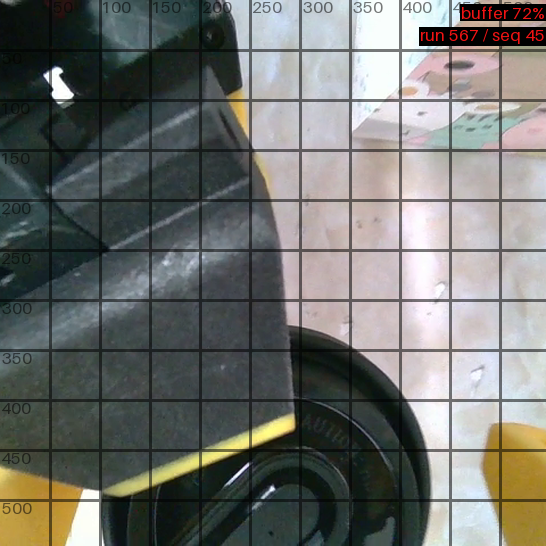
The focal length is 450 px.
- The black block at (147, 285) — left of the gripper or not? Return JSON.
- {"estimate": true}
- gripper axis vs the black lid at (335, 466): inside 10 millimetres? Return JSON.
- {"estimate": false}
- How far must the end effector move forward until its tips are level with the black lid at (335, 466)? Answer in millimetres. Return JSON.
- {"estimate_mm": 13}
